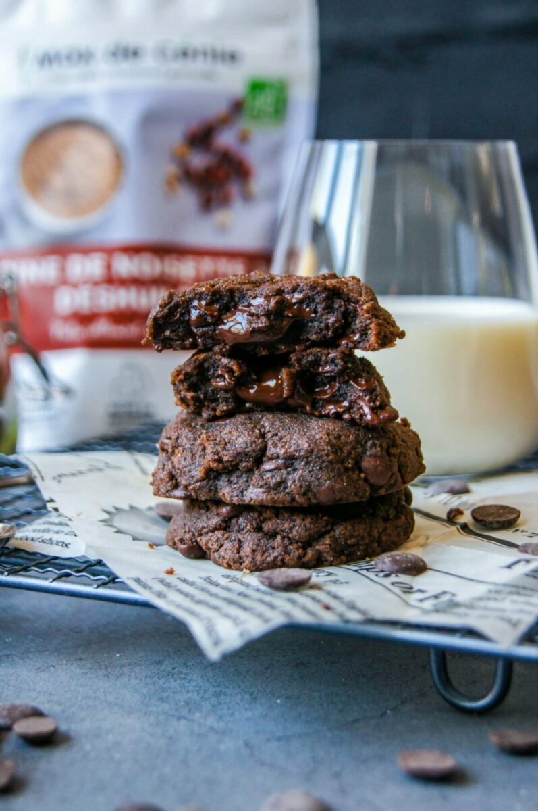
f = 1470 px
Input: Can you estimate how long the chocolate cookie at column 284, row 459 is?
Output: 3.1in.
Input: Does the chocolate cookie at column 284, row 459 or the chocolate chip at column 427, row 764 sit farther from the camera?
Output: The chocolate cookie.
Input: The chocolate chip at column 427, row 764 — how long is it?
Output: 0.6in.
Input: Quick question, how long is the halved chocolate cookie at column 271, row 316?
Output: 2.8in.
